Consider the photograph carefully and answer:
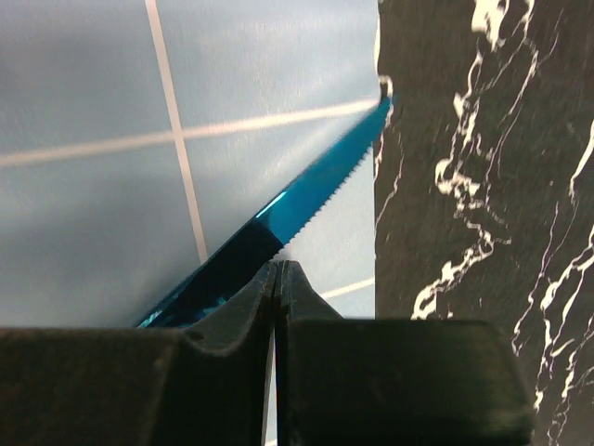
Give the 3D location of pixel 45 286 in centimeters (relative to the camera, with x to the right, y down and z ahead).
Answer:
(-8.4, 2.0, 12.1)

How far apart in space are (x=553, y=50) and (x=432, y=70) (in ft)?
0.22

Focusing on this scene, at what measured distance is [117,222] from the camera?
0.400ft

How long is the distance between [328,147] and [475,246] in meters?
0.11

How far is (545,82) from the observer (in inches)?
6.70

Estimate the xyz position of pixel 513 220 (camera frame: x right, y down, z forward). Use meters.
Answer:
(0.118, -0.003, 0.198)

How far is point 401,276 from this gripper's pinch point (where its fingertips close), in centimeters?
6.8

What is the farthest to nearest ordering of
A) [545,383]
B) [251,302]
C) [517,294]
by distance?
[545,383] > [517,294] > [251,302]

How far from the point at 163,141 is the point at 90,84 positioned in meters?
0.03

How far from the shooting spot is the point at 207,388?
0.126 ft

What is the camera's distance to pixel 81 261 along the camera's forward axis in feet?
0.40

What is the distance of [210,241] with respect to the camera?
0.14m

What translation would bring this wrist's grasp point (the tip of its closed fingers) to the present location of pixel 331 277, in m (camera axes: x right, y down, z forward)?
(0.023, 0.006, 0.016)

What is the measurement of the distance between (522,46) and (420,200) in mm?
79

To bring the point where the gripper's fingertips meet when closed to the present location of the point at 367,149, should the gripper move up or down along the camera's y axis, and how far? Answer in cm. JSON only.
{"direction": "up", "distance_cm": 4.8}

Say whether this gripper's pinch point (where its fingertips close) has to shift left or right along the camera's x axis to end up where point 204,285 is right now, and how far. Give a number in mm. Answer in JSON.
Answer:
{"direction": "left", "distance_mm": 28}

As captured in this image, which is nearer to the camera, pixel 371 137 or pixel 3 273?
pixel 3 273

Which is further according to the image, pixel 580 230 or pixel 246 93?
pixel 580 230

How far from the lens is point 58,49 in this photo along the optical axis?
0.10m

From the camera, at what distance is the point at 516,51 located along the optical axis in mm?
158

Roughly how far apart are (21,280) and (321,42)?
5.02 inches

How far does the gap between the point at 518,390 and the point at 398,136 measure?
0.435 ft

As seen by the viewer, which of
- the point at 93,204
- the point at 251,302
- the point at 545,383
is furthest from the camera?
the point at 545,383

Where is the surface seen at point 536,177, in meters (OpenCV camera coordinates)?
(0.127, -0.026, 0.192)

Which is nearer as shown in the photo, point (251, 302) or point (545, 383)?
point (251, 302)

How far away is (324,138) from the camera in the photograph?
139mm

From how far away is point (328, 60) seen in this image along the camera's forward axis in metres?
0.13
